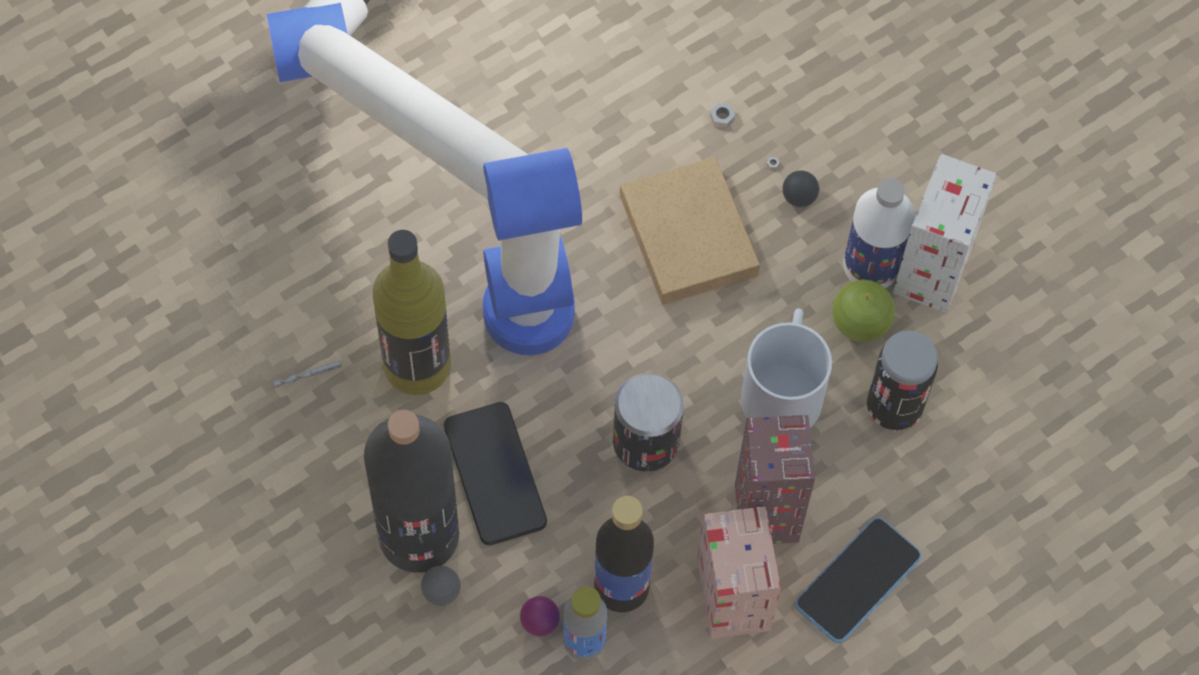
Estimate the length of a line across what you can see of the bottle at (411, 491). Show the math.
Real span ≈ 8.5 cm
Edge pixels: (371, 498), (454, 484)
Span in the image = sqrt((454 - 371)^2 + (498 - 484)^2) = 84 px
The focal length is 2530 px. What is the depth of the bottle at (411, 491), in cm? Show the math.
Distance from the camera = focal length * real span / span in the image = 2530 * 8.5 / 84 = 256.0 cm
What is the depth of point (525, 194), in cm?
248.4
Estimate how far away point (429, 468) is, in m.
2.51
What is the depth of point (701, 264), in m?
2.86
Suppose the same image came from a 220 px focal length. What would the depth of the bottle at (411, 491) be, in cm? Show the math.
Distance from the camera = focal length * real span / span in the image = 220 * 8.5 / 84 = 22.3 cm
